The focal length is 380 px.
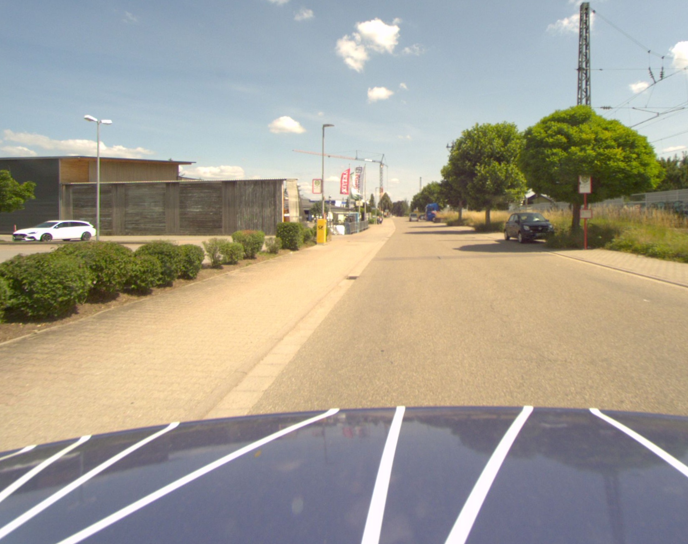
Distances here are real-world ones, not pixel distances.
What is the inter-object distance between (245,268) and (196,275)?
3000mm

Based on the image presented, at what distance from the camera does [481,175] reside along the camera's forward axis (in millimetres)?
27582

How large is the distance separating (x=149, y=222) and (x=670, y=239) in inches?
1533

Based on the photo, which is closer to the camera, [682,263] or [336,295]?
[336,295]

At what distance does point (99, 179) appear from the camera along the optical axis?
42958 millimetres

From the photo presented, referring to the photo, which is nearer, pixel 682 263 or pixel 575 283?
pixel 575 283

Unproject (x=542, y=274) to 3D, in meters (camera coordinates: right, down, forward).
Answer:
(5.33, 0.09, 9.45)

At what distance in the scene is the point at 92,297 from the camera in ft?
21.7

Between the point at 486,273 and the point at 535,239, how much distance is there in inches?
294

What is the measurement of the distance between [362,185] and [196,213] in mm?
19989

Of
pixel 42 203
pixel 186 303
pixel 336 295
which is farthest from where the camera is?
pixel 42 203

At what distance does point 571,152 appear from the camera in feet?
41.2

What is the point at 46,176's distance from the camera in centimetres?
3967

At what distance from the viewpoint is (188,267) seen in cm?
879

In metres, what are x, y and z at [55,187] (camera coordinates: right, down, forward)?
(-26.80, -8.35, 39.70)

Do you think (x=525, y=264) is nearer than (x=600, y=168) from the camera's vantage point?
Yes

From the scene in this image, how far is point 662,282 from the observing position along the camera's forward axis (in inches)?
289

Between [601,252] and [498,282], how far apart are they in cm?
757

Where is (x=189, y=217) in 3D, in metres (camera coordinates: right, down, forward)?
(-13.46, -5.12, 36.20)

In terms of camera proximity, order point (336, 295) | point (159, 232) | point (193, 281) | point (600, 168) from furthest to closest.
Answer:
point (159, 232), point (600, 168), point (193, 281), point (336, 295)

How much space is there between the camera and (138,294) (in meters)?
7.27

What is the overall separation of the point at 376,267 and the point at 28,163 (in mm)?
42828

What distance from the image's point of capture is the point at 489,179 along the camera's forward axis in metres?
27.6
